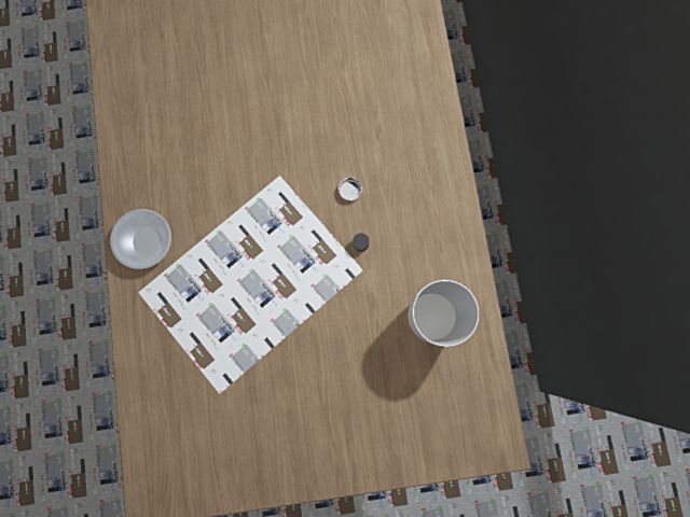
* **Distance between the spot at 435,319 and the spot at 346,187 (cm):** 25.6
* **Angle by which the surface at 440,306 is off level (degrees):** 0
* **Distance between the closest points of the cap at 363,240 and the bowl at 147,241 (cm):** 28.7
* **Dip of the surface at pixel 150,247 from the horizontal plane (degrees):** 1
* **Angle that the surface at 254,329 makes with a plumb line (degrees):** 90
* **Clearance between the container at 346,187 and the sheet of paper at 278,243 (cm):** 5.3
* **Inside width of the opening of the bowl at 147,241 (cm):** 8.9
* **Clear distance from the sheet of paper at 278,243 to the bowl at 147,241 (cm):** 2.1
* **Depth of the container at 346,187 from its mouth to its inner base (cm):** 1.1
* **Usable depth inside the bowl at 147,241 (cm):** 2.6
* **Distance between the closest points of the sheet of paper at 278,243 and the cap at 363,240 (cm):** 1.3
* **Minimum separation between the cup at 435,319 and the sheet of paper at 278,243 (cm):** 9.5
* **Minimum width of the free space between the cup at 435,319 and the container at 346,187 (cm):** 18.5
